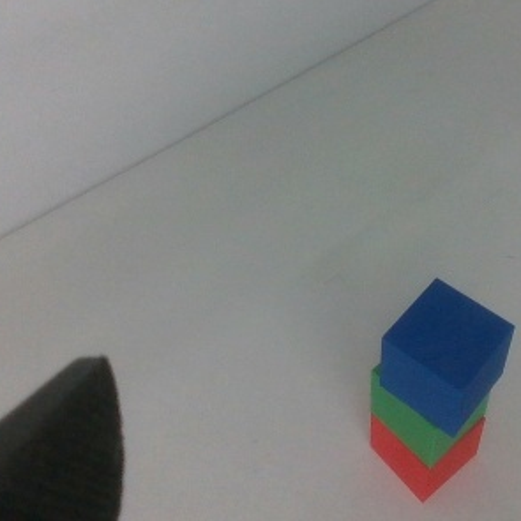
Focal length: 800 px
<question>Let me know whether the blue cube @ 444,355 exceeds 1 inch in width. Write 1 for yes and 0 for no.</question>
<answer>1</answer>
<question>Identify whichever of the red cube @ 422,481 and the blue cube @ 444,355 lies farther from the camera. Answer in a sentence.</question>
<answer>Ranking the red cube @ 422,481 and the blue cube @ 444,355 by depth, the farther comes out as the red cube.</answer>
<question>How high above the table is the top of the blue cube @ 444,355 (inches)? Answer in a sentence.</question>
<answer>The top of the blue cube @ 444,355 is 6.4 inches above the table.</answer>
